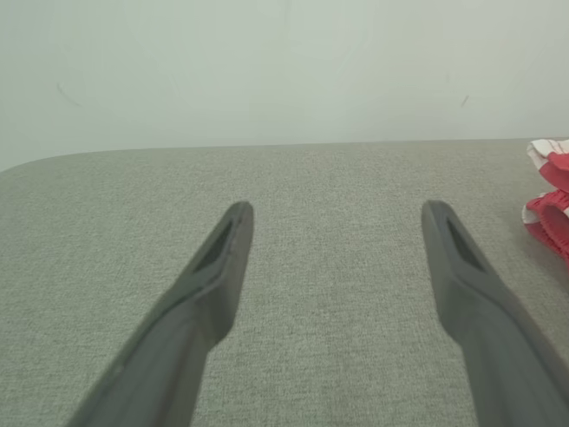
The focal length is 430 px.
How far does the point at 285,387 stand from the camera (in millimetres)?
218

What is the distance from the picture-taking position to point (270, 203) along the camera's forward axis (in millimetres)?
358

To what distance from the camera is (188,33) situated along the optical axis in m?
0.593

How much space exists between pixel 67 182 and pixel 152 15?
0.286 m

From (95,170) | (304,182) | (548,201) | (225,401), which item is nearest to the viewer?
(225,401)

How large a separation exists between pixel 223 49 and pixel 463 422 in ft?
1.826

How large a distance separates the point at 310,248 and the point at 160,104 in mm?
438

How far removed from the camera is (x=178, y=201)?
0.375 metres

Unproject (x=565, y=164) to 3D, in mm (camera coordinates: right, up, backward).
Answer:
(181, 32, -248)

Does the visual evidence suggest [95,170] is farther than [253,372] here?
Yes

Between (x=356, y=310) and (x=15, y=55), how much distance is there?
62.1cm

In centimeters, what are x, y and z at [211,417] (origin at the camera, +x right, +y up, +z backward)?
(-3.5, -9.9, -20.9)

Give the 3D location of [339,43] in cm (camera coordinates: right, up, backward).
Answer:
(8.0, 24.6, -59.3)

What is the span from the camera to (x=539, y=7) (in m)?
0.557

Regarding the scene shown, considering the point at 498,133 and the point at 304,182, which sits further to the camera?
the point at 498,133

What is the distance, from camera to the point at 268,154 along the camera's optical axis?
450 millimetres

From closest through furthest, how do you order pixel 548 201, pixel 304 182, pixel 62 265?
pixel 548 201, pixel 62 265, pixel 304 182

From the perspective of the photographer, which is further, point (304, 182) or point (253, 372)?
point (304, 182)

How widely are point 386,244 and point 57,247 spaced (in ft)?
0.808

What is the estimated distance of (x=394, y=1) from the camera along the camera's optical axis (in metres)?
0.563

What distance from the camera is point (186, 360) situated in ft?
0.238

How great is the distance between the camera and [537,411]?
57 millimetres

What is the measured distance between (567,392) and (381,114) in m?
0.624
